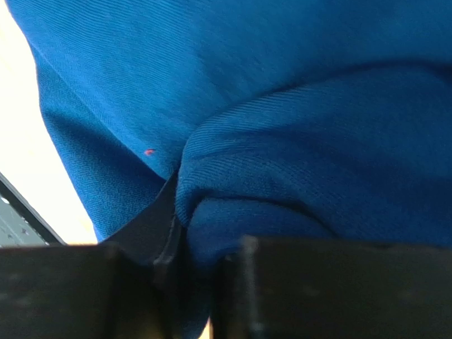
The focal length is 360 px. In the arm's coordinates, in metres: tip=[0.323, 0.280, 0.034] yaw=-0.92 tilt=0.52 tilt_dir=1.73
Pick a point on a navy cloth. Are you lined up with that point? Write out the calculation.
Navy cloth: pixel (321, 71)
Going straight down, the gripper lands at: (218, 148)
Gap right in the image ≈ 0.039 m
Gap up in the image ≈ 0.055 m
Image right, in the arm's axes = (cos(yaw), sin(yaw)) = (cos(-0.92), sin(-0.92)) = (0.606, -0.796)
Image up, in the arm's axes = (-sin(yaw), cos(yaw)) = (0.796, 0.606)
Move = gap right × image right + gap up × image up = 0.039 × (0.606, -0.796) + 0.055 × (0.796, 0.606) = (0.067, 0.002) m
Target = tip + move = (0.323, 0.280) + (0.067, 0.002) = (0.390, 0.282) m
Distance to move = √(0.067² + 0.002²) = 0.067 m
Lined up (within 0.02 m)? 0.067 ≥ 0.02, so no
